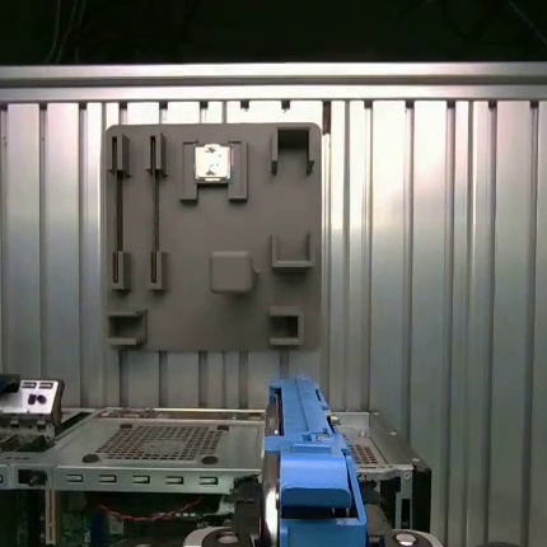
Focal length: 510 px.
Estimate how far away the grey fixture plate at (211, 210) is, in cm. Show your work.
True size ≈ 21.5 cm
Opposite edges: (211, 124), (214, 349)
Apparent size = √((214 - 211)² + (349 - 124)²) = 225 px
Distance from the camera = focal length × true size / apparent size = 510 × 21.5 / 225 = 48.7 cm
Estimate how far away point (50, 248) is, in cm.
49.6
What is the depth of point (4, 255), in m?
0.498
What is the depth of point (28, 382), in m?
0.375
